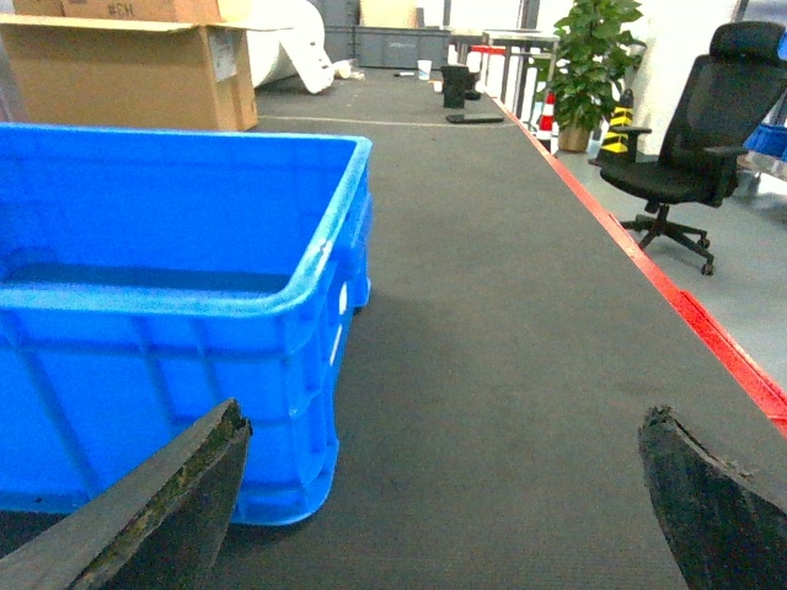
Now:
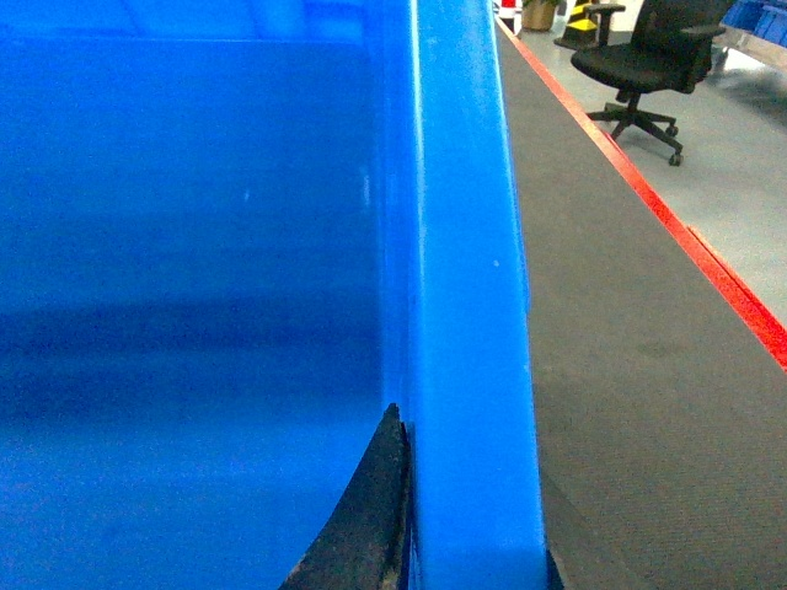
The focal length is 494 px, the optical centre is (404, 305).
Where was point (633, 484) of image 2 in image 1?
[590, 500]
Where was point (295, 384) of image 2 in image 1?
hidden
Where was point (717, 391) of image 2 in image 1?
[690, 428]
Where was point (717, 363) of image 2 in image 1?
[694, 404]
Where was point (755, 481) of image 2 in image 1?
hidden
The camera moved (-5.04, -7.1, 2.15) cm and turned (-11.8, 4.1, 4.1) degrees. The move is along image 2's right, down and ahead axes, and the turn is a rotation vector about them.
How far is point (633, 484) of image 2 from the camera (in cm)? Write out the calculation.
Same point in image 1: (590, 500)
Lens distortion: small
With the camera's turn undone = (590, 500) rotated by (11.8, -4.1, -4.1) degrees = (551, 375)
Shift in y = 375 - 484 = -109 px
Pixels from centre = 375 - 305 = 70 px
Depth = (focal length * move down - pixels from centre * move ahead) / shift = (494 * (-7.1) - 70 * 2.15) / (-109) = (-3507.4 - 150.5) / (-109) = -3657.9 / (-109) = 33.6 cm
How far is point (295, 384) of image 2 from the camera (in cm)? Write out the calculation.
Same point in image 1: hidden, so can't triangulate
Depth ≈ 22.5 cm
